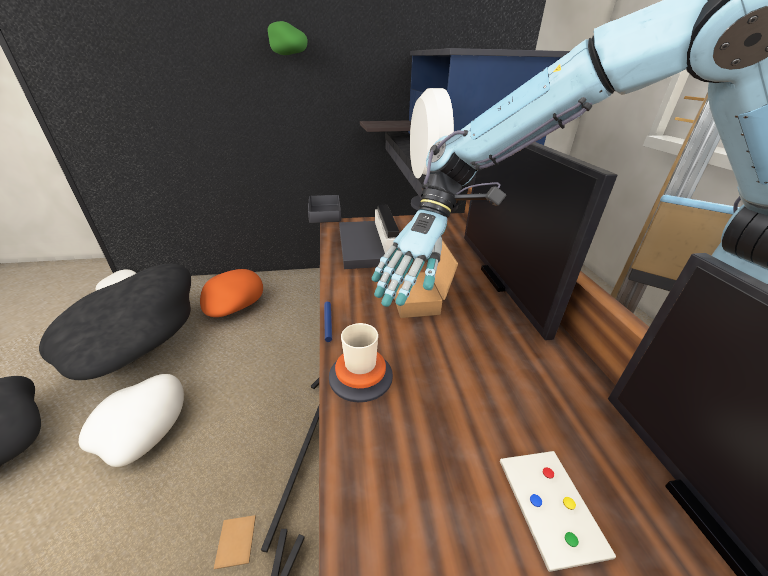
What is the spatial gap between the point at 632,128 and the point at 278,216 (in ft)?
7.357

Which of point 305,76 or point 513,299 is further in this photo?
point 305,76

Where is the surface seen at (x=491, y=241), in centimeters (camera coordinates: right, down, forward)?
(30.5, -13.2, 97.3)

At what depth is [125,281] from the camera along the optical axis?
1.724 m

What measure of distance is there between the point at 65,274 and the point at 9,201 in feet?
1.813

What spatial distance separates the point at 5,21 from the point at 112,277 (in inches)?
49.62

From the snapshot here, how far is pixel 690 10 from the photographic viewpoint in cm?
36.8

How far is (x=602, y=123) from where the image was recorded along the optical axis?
229.9cm

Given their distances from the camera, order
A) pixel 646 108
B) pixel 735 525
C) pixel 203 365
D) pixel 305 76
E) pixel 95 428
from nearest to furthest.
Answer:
pixel 735 525 < pixel 95 428 < pixel 203 365 < pixel 305 76 < pixel 646 108

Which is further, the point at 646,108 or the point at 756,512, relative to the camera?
the point at 646,108

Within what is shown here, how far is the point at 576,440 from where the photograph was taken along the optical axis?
1.846 ft

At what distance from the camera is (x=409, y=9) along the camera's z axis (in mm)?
1724

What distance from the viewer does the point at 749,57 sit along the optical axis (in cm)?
36.6

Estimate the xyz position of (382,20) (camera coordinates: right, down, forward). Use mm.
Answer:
(-8, -1349, 1732)

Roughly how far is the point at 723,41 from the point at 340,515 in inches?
27.96

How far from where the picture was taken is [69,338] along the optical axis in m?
1.450

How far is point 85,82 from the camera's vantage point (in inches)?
66.52

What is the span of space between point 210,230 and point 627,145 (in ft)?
8.729

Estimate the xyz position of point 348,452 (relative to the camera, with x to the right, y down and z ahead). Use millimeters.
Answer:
(-56, 258, 539)

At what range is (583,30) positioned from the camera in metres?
2.191

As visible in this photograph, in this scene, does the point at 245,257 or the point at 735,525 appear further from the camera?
the point at 245,257

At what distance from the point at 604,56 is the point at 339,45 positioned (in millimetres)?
1730

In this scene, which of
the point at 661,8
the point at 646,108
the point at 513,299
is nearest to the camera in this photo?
the point at 661,8
